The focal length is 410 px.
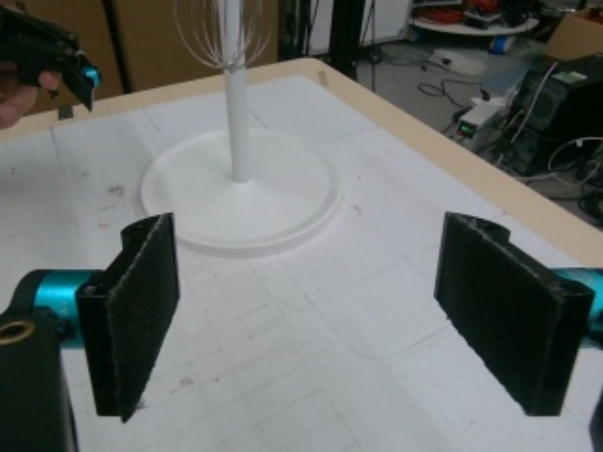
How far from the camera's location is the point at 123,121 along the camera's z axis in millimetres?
527

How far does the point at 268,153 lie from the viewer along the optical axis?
0.466 meters

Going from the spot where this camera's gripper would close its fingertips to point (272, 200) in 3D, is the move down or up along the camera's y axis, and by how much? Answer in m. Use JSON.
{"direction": "up", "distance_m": 0.031}

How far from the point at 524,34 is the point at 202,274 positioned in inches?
121.75

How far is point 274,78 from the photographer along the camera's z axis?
682mm

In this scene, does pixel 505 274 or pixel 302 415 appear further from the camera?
pixel 302 415

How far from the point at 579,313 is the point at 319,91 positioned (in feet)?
1.934

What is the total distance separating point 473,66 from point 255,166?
2.350 meters

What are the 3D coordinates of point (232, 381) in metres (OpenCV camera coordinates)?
(-0.046, 0.103, 0.269)

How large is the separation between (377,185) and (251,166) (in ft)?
0.444

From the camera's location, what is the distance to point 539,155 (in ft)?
5.070

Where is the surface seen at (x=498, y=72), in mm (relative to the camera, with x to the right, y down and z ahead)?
(1075, -845, 2342)

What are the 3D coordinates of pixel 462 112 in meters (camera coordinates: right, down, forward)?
(0.744, -0.531, 1.973)

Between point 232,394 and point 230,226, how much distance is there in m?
0.153

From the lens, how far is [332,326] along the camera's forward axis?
307mm

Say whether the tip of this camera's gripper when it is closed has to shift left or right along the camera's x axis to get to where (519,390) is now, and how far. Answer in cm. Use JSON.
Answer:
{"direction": "right", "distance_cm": 4.1}

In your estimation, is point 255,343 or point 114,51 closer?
point 255,343

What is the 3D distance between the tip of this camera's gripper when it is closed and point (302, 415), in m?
0.182

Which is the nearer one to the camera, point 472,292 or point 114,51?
point 472,292

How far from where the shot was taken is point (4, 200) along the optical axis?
0.396 metres

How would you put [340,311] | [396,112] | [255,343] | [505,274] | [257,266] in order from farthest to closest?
[396,112]
[257,266]
[340,311]
[255,343]
[505,274]

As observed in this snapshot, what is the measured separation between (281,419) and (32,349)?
22.4 cm

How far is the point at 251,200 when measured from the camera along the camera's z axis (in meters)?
0.401

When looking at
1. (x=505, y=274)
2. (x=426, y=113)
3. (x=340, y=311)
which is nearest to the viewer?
(x=505, y=274)

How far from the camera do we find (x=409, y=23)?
255.9 cm

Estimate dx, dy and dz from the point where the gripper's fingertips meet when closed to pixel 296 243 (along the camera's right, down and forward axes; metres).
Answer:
(-0.004, 0.010, 0.254)

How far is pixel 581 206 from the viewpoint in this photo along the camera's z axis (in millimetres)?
1490
